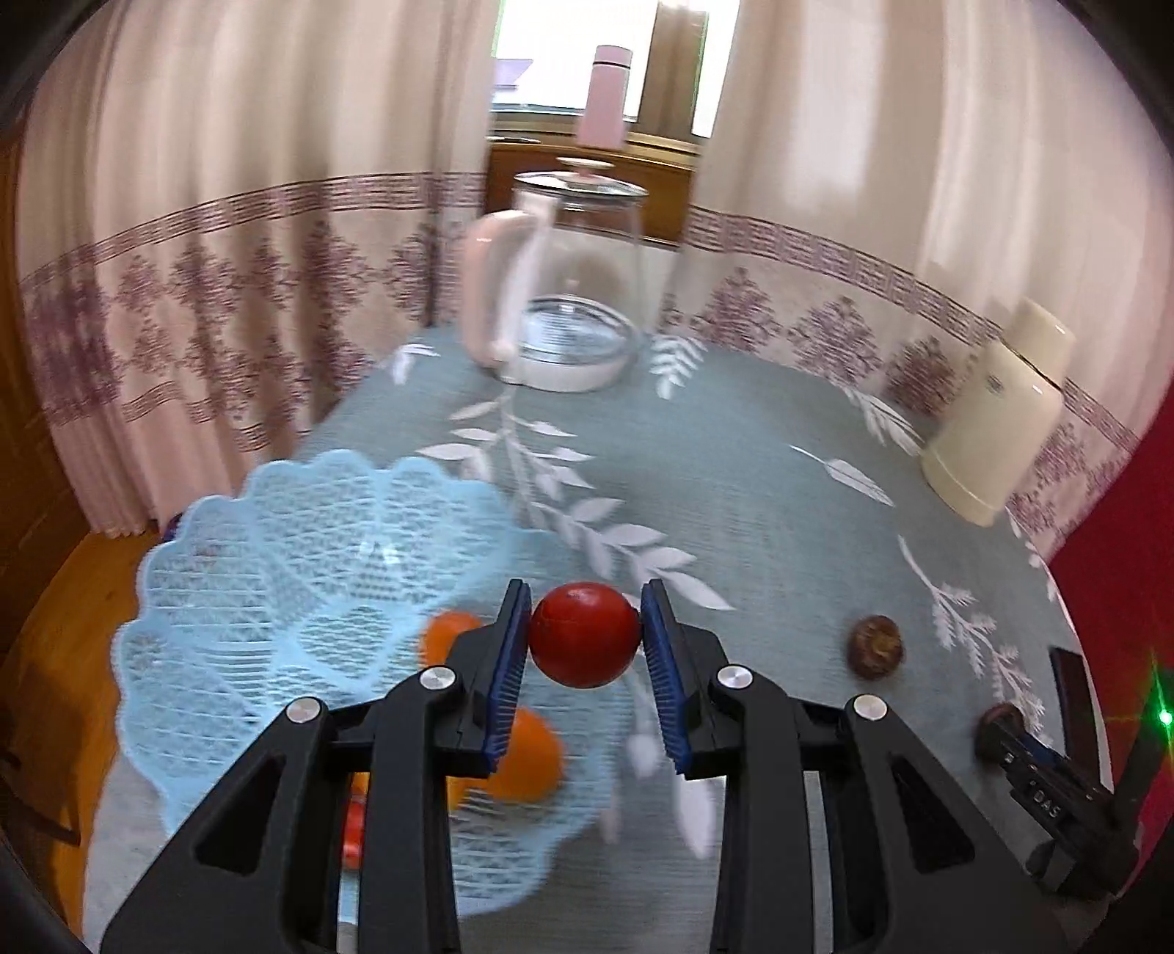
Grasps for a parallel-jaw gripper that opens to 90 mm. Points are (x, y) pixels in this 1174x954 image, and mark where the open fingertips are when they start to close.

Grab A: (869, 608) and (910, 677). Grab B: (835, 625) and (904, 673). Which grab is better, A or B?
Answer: B

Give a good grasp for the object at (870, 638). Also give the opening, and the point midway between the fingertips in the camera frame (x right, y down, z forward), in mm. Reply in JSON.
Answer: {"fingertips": [[844, 616], [895, 688]], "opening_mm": 62, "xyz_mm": [183, 109, 230]}

